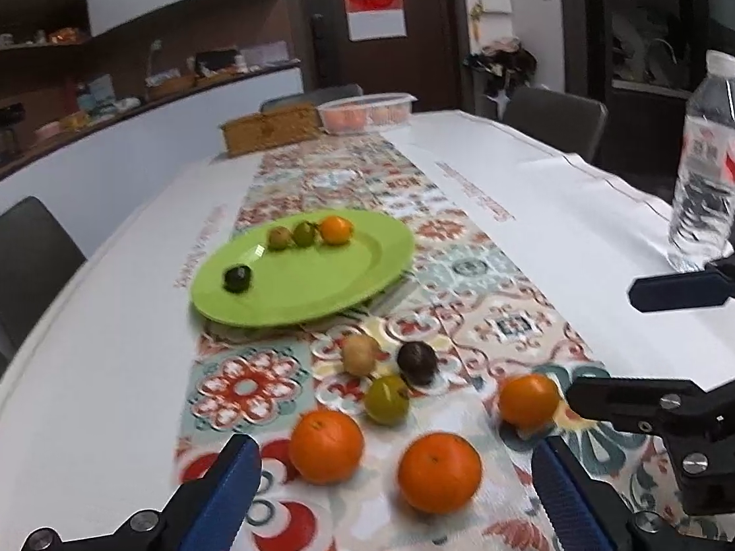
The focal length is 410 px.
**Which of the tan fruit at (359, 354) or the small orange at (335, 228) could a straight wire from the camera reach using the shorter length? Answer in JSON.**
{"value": "the tan fruit"}

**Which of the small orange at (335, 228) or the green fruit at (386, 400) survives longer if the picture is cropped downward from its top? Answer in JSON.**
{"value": "the green fruit"}

